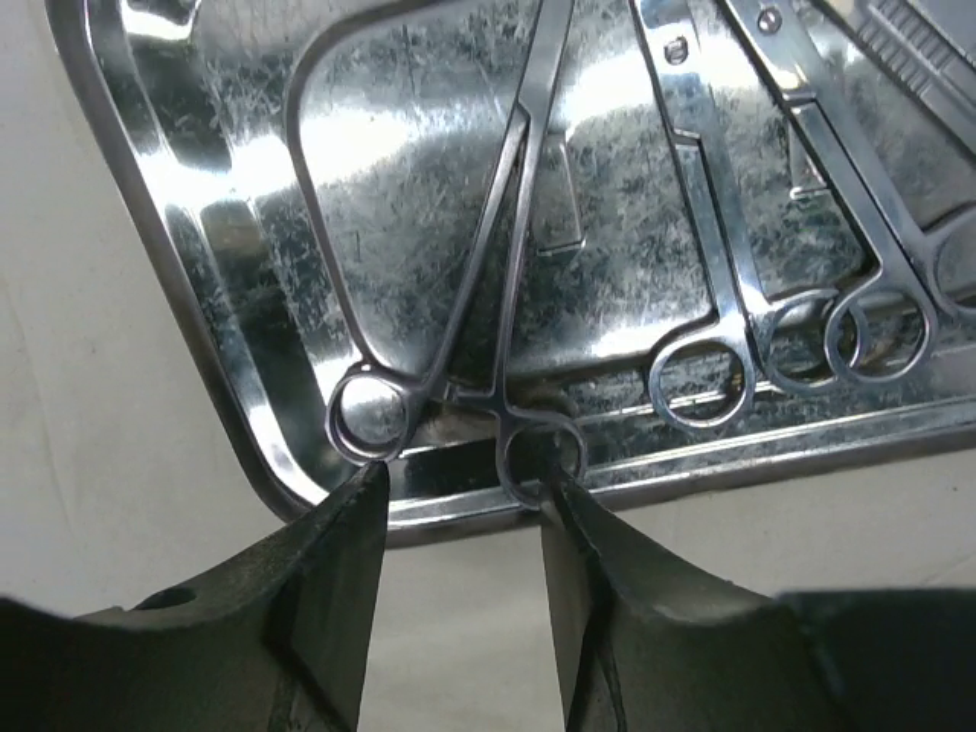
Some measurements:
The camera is 14.4 cm above the table.
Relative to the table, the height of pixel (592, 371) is 0.0 cm.
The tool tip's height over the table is 1.6 cm.
